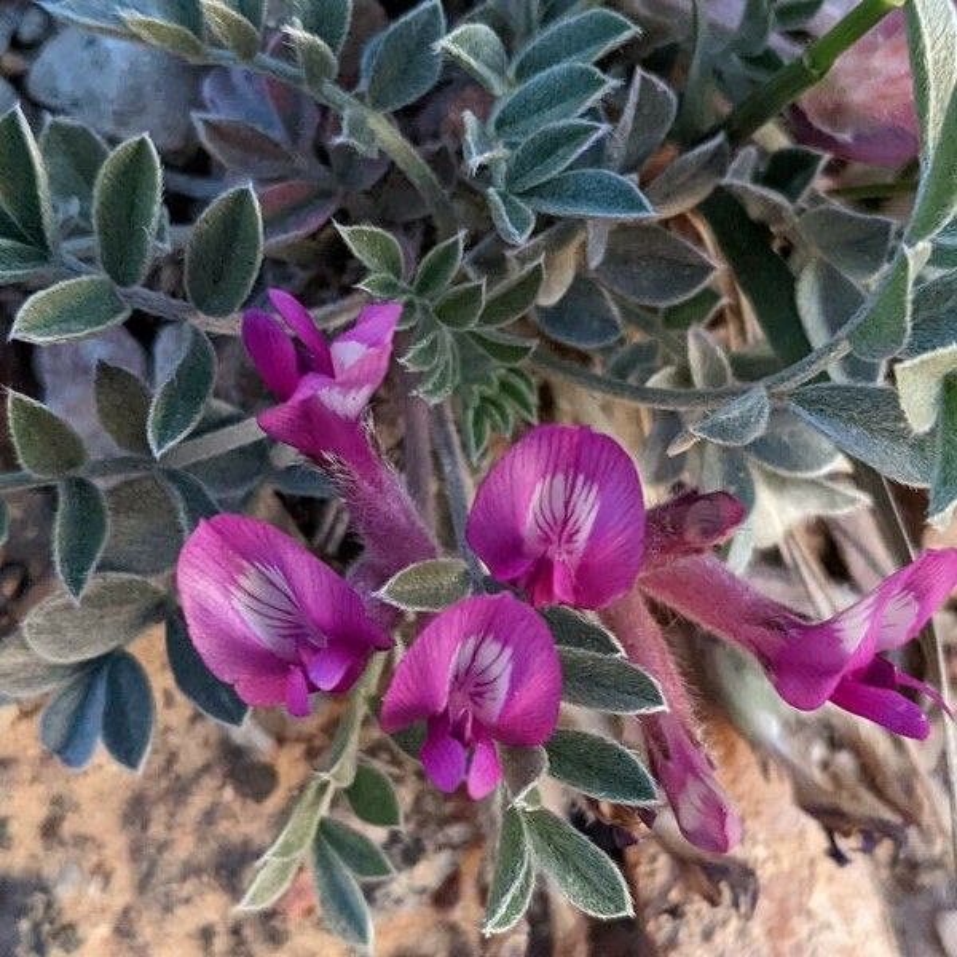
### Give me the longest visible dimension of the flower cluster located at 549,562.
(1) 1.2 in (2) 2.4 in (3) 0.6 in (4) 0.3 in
2

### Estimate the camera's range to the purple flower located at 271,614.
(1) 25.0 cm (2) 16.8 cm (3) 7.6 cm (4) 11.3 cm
2

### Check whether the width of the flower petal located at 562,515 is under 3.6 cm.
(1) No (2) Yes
2

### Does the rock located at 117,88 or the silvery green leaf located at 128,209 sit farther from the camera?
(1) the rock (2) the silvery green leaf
1

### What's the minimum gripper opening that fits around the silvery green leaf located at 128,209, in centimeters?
0.6 cm

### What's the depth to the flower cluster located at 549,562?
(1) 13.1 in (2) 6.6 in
2

